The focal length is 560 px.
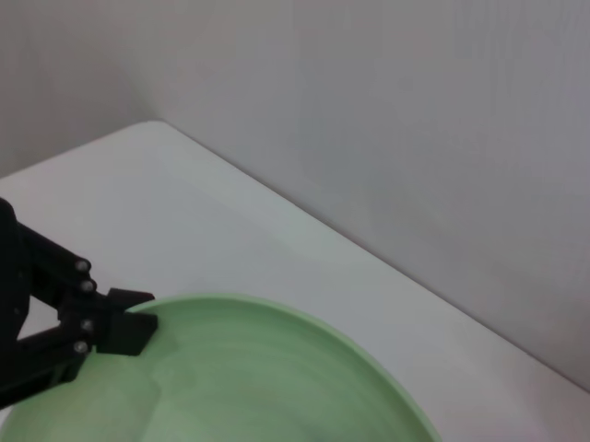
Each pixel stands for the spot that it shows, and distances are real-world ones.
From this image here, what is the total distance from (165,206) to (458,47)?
13.53 inches

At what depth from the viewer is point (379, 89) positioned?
43.9cm

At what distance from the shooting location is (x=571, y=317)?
0.428m

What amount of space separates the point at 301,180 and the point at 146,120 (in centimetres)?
27.7

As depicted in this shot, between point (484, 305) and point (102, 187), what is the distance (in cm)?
41.1

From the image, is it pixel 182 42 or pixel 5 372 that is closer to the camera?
pixel 5 372

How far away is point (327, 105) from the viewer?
1.599ft

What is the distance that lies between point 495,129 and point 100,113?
2.001 feet

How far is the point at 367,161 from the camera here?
49.1 centimetres

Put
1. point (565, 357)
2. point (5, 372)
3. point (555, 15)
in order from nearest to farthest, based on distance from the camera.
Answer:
point (5, 372) < point (555, 15) < point (565, 357)

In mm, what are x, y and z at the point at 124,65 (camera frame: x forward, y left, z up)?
(695, 218, 194)

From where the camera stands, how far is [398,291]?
51.9 cm

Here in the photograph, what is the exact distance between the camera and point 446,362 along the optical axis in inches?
18.24

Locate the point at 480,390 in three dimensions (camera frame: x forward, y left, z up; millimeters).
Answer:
(445, -142, -134)

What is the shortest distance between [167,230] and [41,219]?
12.8cm

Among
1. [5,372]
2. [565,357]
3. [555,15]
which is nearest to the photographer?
[5,372]

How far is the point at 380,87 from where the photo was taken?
43.6cm

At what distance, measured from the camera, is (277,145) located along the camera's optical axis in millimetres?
567

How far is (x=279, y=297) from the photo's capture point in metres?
0.502

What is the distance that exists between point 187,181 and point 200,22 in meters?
0.170

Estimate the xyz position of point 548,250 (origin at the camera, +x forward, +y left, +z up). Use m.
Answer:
(0.411, -0.181, -0.021)

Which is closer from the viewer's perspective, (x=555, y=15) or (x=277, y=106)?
(x=555, y=15)

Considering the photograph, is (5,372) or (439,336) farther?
(439,336)
